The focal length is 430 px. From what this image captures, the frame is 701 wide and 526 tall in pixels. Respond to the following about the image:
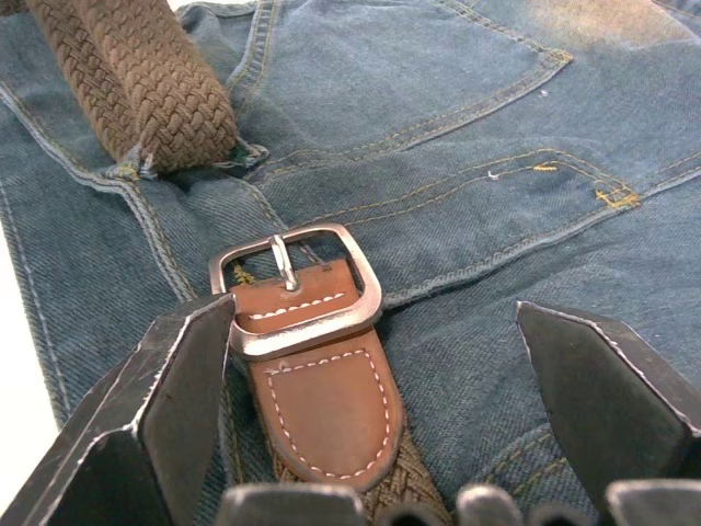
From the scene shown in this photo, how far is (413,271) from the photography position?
0.432ft

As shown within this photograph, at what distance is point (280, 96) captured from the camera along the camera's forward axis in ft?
0.626

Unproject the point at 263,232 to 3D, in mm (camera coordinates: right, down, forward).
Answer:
(-27, -8, 133)

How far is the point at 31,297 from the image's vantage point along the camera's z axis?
117 millimetres

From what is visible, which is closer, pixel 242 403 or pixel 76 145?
pixel 242 403

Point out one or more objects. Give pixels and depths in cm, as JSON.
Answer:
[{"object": "silvery buckle", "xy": [295, 290], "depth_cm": 11.4}]

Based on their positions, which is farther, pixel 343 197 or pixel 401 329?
pixel 343 197

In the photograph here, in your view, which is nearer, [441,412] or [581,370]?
[581,370]

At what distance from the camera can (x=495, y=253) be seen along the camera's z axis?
14.0 cm

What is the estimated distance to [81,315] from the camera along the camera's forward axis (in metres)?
0.115

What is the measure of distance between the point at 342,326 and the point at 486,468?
46mm

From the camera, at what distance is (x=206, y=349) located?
0.274 feet

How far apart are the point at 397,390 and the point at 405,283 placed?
36 mm

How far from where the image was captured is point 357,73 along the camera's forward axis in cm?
20.9

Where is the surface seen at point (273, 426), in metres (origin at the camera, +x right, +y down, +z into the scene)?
(-0.017, 0.037, 0.094)

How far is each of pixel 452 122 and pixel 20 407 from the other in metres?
0.181

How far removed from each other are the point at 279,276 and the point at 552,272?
0.285 ft

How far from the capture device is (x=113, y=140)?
0.482 feet
